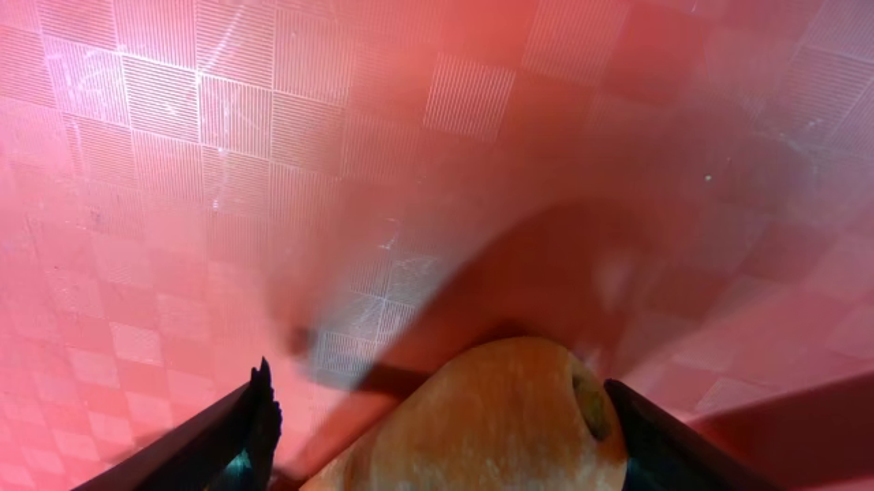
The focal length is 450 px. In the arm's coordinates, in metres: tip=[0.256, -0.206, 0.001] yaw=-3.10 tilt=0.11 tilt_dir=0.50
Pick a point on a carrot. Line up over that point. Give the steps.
Carrot: at (477, 423)
Where the gripper would land: (437, 372)
Offset right in the image ~ 0.009 m
Offset up in the image ~ 0.015 m (measured parallel to the ground, though from here the point appears below the landing spot)
Image right, in the arm's axes = (cos(yaw), sin(yaw)) = (cos(-3.10), sin(-3.10)) = (-0.999, -0.042)
Image up, in the arm's axes = (-sin(yaw), cos(yaw)) = (0.042, -0.999)
Move = offset right * image right + offset up * image up = 0.009 * (-0.999, -0.042) + 0.015 * (0.042, -0.999) = (-0.008, -0.015) m
Goal = tip + move = (0.256, -0.206) + (-0.008, -0.015) = (0.248, -0.221) m
Distance to move = sqrt((-0.008)**2 + (-0.015)**2) = 0.017 m
Already lined up (within 0.02 m)? 0.017 < 0.02, so yes
